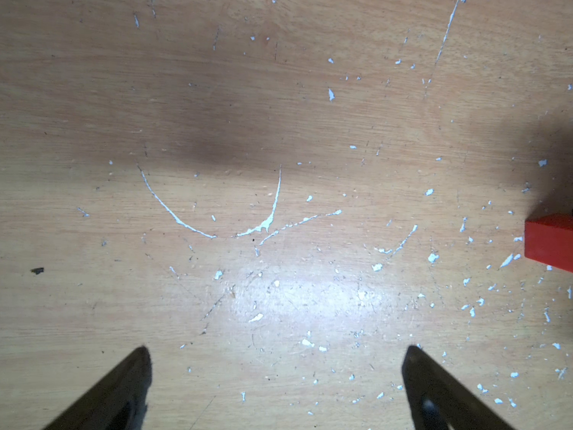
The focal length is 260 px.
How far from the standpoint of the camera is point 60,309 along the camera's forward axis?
17.7 cm

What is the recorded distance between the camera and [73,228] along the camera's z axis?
0.17 meters

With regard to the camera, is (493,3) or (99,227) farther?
(493,3)

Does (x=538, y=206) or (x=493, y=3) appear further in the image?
(x=538, y=206)

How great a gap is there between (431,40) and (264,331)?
245 mm

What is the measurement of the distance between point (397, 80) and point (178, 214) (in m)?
0.19

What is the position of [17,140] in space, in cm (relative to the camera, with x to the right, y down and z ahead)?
(-17.4, -4.5, 15.2)

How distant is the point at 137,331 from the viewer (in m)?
0.19

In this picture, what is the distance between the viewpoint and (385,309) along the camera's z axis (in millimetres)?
233

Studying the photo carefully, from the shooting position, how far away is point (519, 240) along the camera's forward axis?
0.808ft

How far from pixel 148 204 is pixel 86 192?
41mm

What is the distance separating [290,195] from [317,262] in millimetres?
56

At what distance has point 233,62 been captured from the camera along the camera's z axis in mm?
170

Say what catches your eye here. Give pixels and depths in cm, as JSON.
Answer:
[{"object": "red block", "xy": [570, 246], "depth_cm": 22.0}]

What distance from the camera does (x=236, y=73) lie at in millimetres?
171

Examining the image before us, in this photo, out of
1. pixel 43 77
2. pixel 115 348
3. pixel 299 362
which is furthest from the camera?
pixel 299 362

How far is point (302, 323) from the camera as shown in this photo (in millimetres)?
219

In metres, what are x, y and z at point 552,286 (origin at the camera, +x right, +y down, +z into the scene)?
(0.252, 0.063, 0.265)
